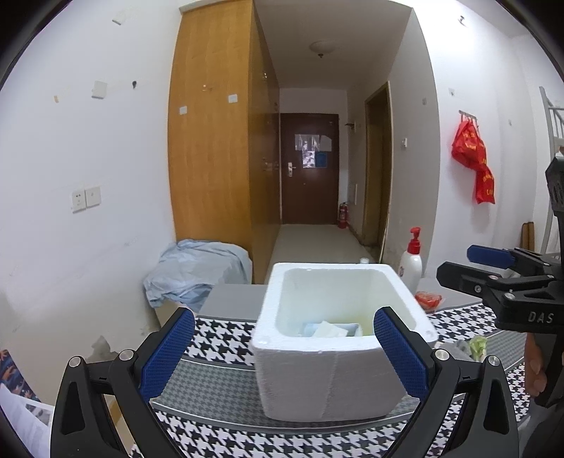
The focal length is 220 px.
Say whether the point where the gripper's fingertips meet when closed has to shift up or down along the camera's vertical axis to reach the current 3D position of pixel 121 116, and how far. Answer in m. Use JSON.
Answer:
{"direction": "up", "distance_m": 0.699}

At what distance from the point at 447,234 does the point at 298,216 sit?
2.852 m

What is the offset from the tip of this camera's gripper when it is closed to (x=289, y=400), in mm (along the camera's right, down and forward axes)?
(7, 134, 61)

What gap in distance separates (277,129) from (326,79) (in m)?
1.195

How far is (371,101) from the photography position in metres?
2.079

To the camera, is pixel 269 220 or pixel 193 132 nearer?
pixel 193 132

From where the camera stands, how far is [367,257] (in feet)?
8.210

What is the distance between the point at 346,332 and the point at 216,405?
221mm

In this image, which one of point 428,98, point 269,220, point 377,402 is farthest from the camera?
point 269,220

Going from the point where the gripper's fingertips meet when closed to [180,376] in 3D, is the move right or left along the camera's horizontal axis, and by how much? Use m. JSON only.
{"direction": "left", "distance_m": 0.169}

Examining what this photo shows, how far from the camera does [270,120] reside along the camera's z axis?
2.202m

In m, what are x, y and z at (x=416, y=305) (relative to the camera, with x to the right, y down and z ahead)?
(0.149, 0.068, 0.205)

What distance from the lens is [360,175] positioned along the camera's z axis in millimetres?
2855

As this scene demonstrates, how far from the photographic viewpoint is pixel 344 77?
2.486 m

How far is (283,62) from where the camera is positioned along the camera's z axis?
6.973ft

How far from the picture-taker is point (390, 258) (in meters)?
1.966

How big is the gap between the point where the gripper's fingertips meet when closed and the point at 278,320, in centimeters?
9.6

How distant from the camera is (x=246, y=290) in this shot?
54.5cm

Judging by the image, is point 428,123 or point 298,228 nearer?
point 428,123

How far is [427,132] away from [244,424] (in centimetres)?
177.1

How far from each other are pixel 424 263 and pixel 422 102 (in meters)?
1.221

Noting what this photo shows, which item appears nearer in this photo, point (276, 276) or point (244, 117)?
point (276, 276)

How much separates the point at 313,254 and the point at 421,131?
1.834 meters

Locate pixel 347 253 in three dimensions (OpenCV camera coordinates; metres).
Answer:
(0.792, 0.102, 2.641)

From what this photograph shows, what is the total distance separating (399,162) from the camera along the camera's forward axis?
5.461 feet

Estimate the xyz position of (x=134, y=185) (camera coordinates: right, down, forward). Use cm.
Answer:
(-82.2, -32.8, 95.7)

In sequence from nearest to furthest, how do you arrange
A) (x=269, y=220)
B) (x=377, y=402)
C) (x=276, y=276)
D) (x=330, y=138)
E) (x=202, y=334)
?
(x=377, y=402) → (x=276, y=276) → (x=202, y=334) → (x=269, y=220) → (x=330, y=138)
